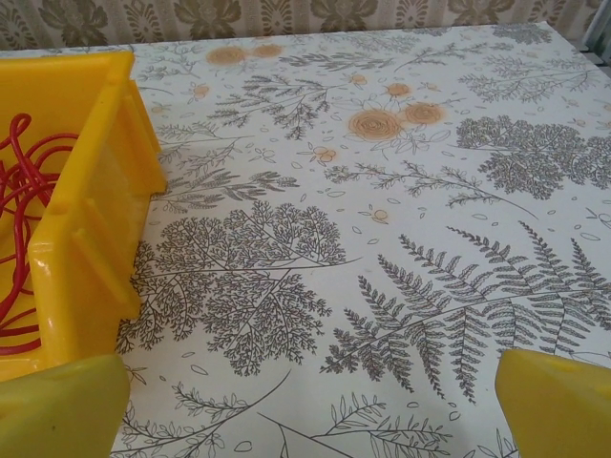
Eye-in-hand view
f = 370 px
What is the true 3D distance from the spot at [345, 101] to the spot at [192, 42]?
Estimated: 7.7 inches.
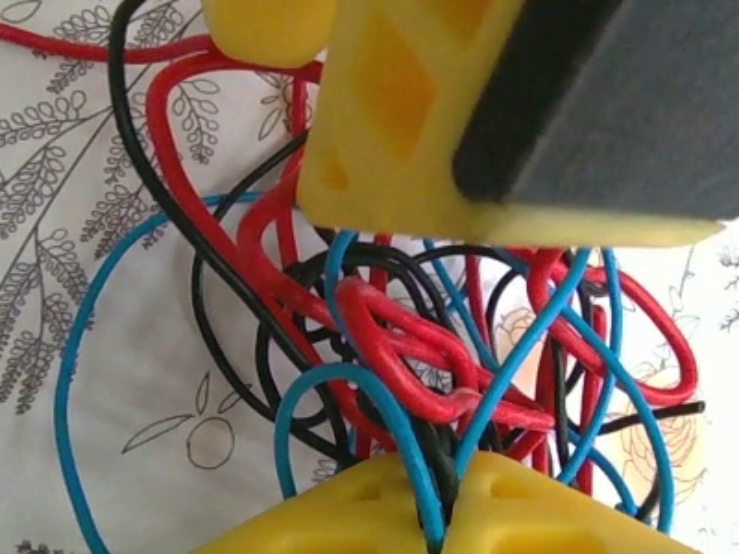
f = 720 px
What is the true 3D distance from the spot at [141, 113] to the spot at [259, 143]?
Estimated: 0.8 inches.
